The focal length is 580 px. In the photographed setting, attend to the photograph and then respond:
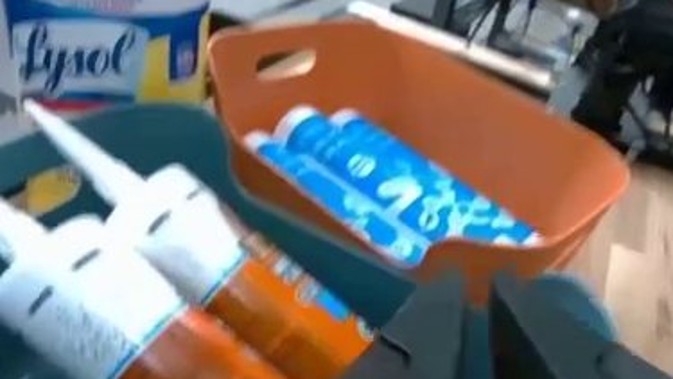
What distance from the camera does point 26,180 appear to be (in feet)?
1.043

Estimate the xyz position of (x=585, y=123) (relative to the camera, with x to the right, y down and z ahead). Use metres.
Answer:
(0.304, -0.082, 0.672)

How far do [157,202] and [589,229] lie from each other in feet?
0.813

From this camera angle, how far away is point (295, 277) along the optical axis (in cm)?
27.6

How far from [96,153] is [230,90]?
0.180 m

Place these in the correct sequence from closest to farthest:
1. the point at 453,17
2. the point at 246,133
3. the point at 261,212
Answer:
the point at 261,212 < the point at 246,133 < the point at 453,17

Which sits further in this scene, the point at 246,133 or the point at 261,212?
the point at 246,133

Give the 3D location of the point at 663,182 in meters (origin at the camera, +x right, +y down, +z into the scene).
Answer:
(0.402, -0.009, 0.661)

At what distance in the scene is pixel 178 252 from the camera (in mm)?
272

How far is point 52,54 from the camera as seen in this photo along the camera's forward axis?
0.365 metres

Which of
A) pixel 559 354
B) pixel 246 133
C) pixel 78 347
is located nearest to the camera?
pixel 559 354

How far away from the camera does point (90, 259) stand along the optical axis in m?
0.241

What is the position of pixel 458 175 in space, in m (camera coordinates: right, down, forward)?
(0.112, -0.013, 0.523)

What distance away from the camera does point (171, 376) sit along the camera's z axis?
0.737 feet

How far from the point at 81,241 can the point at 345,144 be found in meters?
0.255

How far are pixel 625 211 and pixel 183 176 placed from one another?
48.1 centimetres

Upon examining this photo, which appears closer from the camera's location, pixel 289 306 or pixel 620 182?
pixel 289 306

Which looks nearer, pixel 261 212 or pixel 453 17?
pixel 261 212

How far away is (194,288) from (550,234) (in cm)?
30.0

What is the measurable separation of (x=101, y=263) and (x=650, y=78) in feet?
2.006

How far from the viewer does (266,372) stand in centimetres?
23.6

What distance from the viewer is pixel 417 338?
73 mm

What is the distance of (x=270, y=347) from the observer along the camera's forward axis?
10.10 inches
